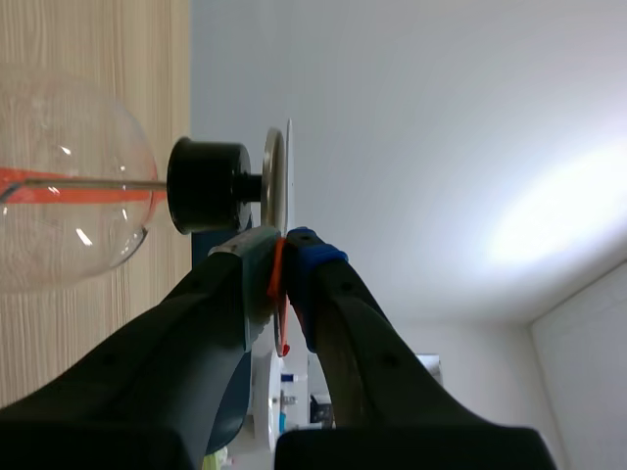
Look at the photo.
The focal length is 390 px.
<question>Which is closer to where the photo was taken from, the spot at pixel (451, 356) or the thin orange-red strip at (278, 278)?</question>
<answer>thin orange-red strip at (278, 278)</answer>
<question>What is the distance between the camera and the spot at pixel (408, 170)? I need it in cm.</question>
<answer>144.1</answer>
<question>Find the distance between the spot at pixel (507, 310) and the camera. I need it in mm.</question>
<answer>2560</answer>
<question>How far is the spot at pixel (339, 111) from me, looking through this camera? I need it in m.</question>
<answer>1.209</answer>
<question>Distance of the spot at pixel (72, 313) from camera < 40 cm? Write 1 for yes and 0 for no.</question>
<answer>1</answer>
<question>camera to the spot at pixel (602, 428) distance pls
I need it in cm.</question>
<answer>209.3</answer>
